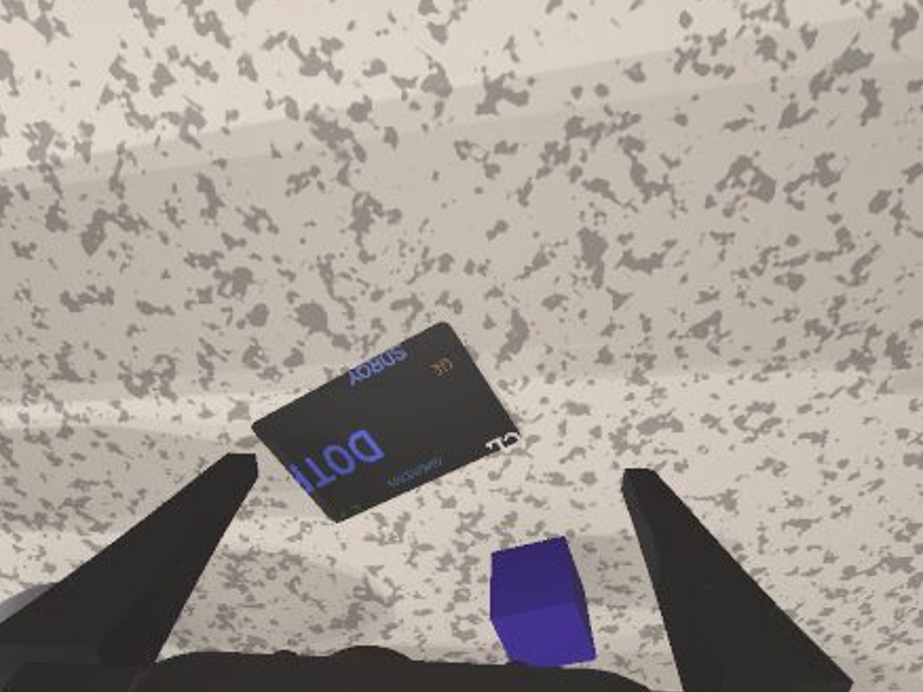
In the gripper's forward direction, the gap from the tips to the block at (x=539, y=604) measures 16mm.
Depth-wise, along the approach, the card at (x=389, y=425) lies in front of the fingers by 44mm.
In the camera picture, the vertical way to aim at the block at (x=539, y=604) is down.
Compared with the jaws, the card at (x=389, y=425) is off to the left.
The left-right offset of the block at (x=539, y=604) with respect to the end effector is 33mm right.
